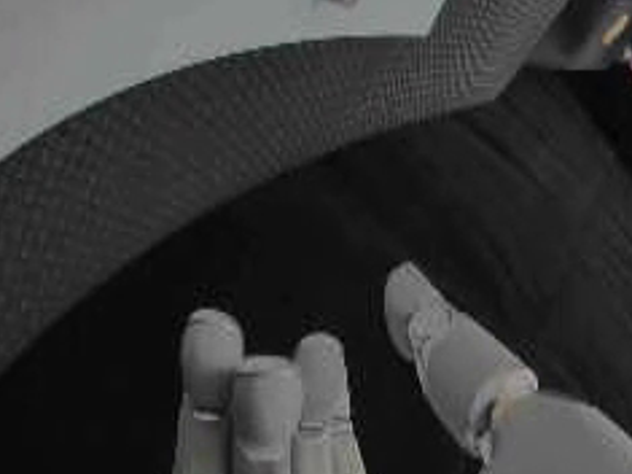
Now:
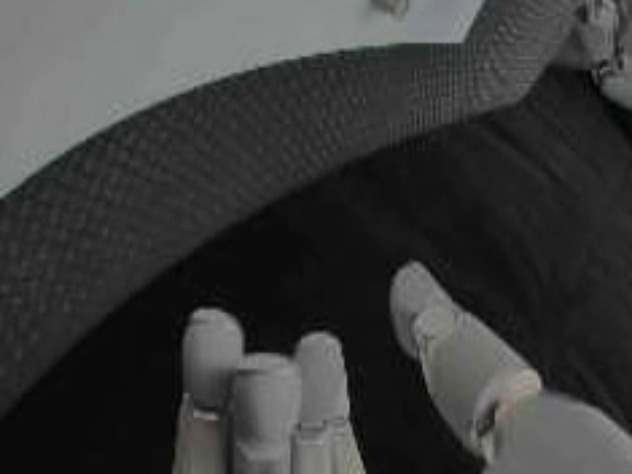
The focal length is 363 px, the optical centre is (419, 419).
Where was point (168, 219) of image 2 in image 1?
[113, 222]
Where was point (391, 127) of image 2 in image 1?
[355, 123]
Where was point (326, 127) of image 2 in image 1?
[282, 123]
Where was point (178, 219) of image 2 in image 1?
[125, 222]
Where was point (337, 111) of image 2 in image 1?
[293, 106]
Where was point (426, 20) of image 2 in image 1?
[382, 10]
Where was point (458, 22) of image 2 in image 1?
[421, 14]
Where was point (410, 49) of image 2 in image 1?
[371, 42]
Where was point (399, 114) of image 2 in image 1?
[363, 109]
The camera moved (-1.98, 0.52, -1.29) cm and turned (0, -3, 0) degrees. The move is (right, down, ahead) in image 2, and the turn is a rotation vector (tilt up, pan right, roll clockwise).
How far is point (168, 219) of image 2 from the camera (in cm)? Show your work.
Same point in image 1: (113, 222)
Lens distortion: too large to triangulate
Depth by eye ~ 19.2 cm
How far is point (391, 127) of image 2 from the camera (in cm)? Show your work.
Same point in image 1: (355, 123)
Lens distortion: too large to triangulate
Depth by eye ~ 35.5 cm
